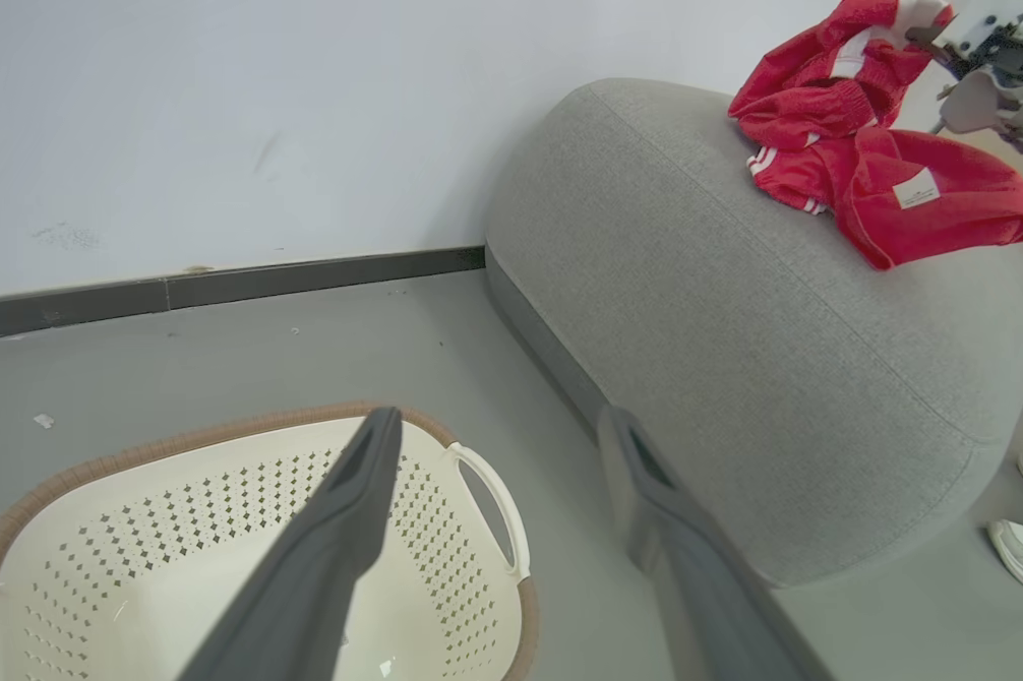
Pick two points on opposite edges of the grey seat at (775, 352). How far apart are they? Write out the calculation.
True size: about 53.8 cm
Endpoints: (491, 209), (998, 464)
Size in the image = sqrt((998 - 491)^2 + (464 - 209)^2) = 568 px
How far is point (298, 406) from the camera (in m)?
0.521
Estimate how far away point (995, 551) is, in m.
0.864
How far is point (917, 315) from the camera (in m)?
0.386
